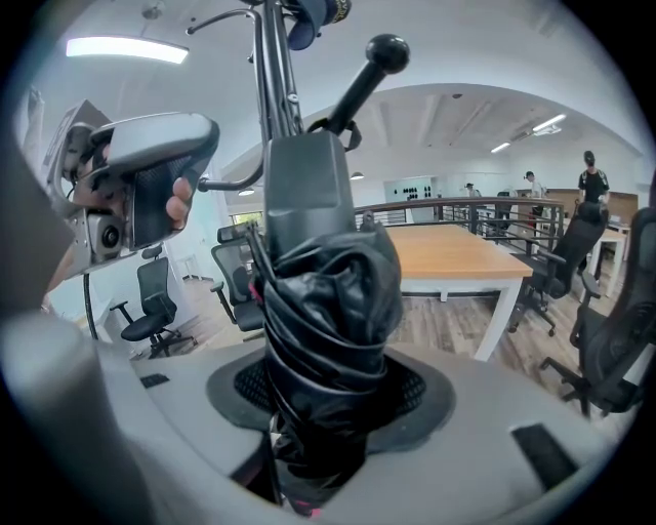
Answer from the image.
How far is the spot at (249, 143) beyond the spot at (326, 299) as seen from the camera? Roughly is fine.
Roughly 1790 mm
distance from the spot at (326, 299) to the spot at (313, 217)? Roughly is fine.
Roughly 39 mm
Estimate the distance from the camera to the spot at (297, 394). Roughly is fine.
Roughly 60 mm
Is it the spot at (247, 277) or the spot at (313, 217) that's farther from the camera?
The spot at (247, 277)
